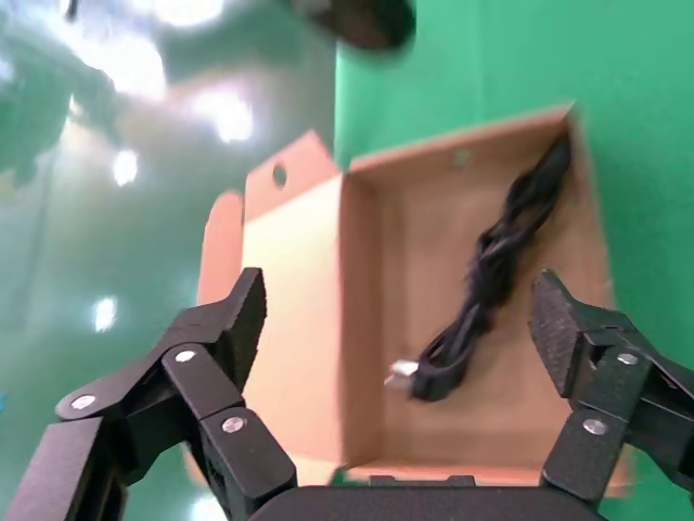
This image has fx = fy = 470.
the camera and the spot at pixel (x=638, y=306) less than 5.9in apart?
No
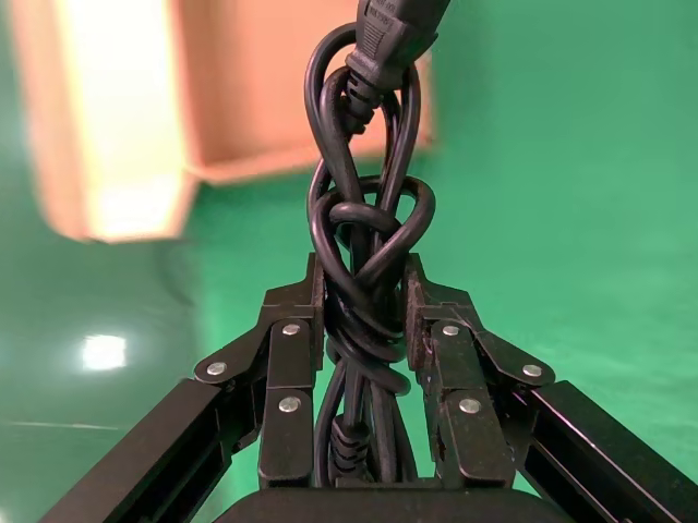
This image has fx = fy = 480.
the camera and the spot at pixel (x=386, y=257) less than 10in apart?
Yes
